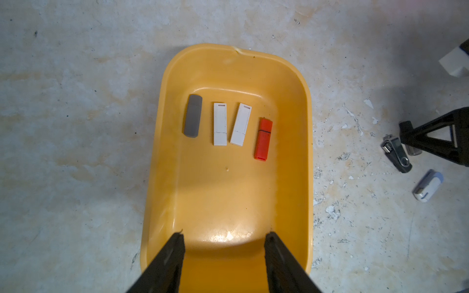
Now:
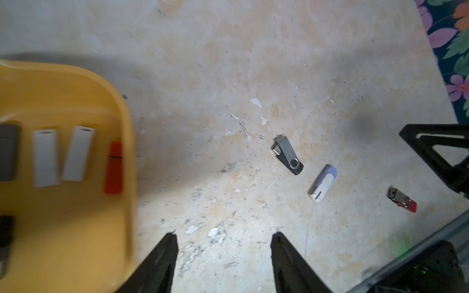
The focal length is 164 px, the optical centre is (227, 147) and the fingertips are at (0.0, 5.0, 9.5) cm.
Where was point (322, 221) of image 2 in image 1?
[425, 221]
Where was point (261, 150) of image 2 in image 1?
[371, 146]
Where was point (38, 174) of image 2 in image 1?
[215, 136]
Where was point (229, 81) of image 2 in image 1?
[347, 82]
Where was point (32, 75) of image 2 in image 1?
[245, 60]
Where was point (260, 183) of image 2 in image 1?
[370, 174]
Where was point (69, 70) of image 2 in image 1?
[272, 59]
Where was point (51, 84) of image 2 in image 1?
[247, 68]
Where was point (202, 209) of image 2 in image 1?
[322, 188]
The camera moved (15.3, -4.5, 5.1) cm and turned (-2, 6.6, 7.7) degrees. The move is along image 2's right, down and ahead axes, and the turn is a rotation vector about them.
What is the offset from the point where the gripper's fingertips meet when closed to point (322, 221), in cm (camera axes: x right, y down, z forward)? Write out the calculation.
Same point in image 1: (425, 221)
Lens distortion: small
Without the rotation = (425, 221) rotated by (2, -6.6, -7.7) degrees = (389, 184)
Parallax in x = 389 − 322 = 67 px
Pixels from centre = 389 − 227 = 162 px
Depth = (focal length × move right − pixels from centre × move ahead) / parallax = (164 × 15.3 − 162 × 5.1) / 67 = (2509.2 − 826.2) / 67 = 1683 / 67 = 25.1 cm
Right of the camera ≈ 14.5 cm
Down from the camera ≈ 10.7 cm
Offset = (right, down, depth) − fingertips = (14.5, 10.7, 25.1) − (0.0, 5.0, 9.5) = (14.5, 5.7, 15.6) cm
Between the fingers? no
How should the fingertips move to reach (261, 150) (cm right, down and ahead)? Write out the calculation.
Same point in image 1: (371, 146)
Lens distortion: small
Without the rotation = (371, 146) rotated by (2, -6.6, -7.7) degrees = (339, 124)
Parallax in x = 339 − 261 = 78 px
Pixels from centre = 339 − 227 = 112 px
Depth = (focal length × move right − pixels from centre × move ahead) / parallax = (164 × 15.3 − 112 × 5.1) / 78 = (2509.2 − 571.2) / 78 = 1938 / 78 = 24.8 cm
Right of the camera ≈ 5.0 cm
Down from the camera ≈ 0.5 cm
Offset = (right, down, depth) − fingertips = (5.0, 0.5, 24.8) − (0.0, 5.0, 9.5) = (5.0, -4.5, 15.3) cm
Between the fingers? no
